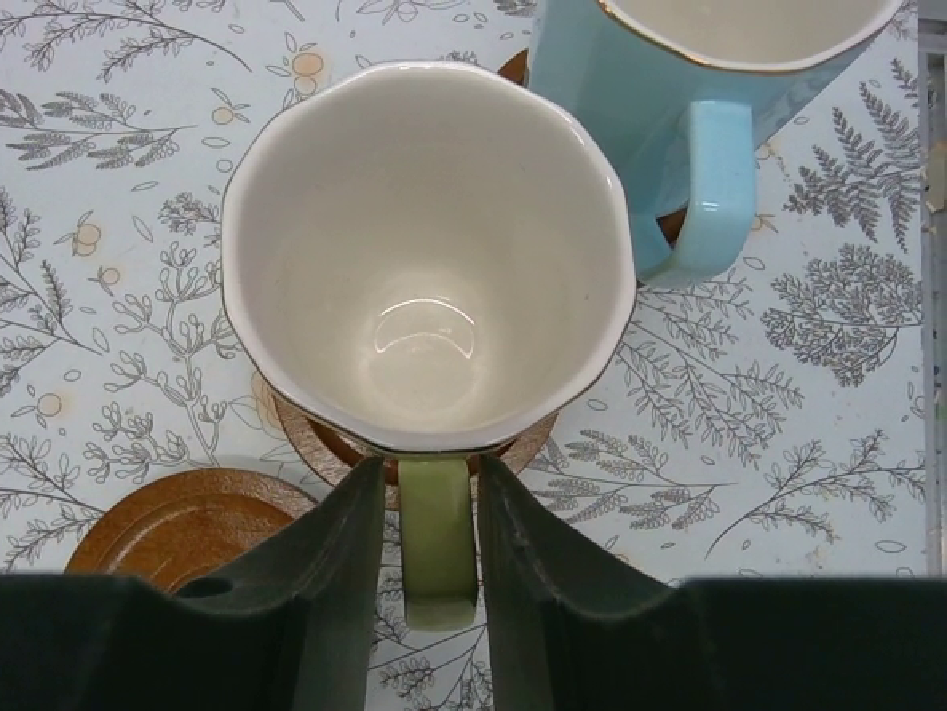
(1) If you average the pixel positions of the light blue cup and the yellow-green mug, is the result to the left or right of the light blue cup?
Solution: left
(2) Suppose the light blue cup stays put and the gripper edges left from the camera's view. Does the gap between them shrink?
Solution: no
(3) Suppose the wooden coaster located at <178, 528> and a cup placed at the exact middle of the image trade positions. Which way does the cup travel, right or left?
Solution: left
